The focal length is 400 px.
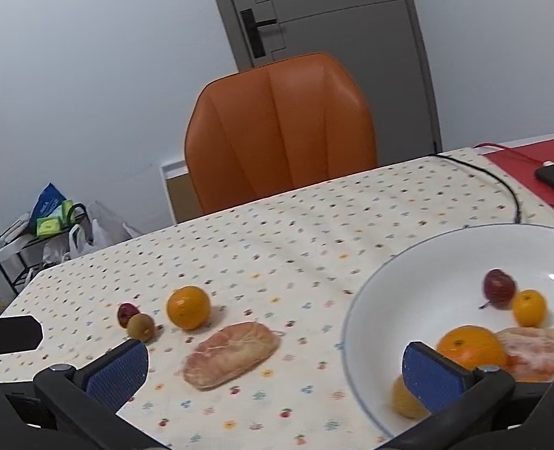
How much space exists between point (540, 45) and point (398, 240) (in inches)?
36.58

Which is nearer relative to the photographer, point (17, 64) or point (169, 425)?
point (169, 425)

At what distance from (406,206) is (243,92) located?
0.714 metres

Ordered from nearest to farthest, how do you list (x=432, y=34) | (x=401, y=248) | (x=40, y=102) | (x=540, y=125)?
1. (x=401, y=248)
2. (x=540, y=125)
3. (x=432, y=34)
4. (x=40, y=102)

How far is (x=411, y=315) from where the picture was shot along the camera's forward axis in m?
0.261

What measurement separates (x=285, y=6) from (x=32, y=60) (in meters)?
1.309

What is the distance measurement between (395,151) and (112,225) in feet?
4.775

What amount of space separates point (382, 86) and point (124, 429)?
197.1cm

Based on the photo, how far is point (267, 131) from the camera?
1.030 meters

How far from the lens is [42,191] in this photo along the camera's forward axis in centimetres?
196.7

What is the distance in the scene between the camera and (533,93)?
3.183 feet

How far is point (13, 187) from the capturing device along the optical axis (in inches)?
76.57

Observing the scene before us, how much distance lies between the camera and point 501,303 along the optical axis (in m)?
0.248

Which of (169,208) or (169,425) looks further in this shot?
(169,208)

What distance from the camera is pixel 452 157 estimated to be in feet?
1.697

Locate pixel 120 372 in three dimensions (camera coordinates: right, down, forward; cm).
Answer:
(-4.4, 4.1, 10.1)

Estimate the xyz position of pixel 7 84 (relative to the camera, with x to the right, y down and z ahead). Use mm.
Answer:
(-1453, -785, 1699)

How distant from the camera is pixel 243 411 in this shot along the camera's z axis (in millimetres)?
244

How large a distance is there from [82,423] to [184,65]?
6.296ft

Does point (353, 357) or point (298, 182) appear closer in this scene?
point (353, 357)

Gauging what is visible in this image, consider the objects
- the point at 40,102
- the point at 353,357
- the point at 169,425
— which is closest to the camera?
the point at 353,357

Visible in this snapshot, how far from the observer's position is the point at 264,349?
11.25 inches

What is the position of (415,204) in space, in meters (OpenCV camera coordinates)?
(0.154, -0.024, 0.426)
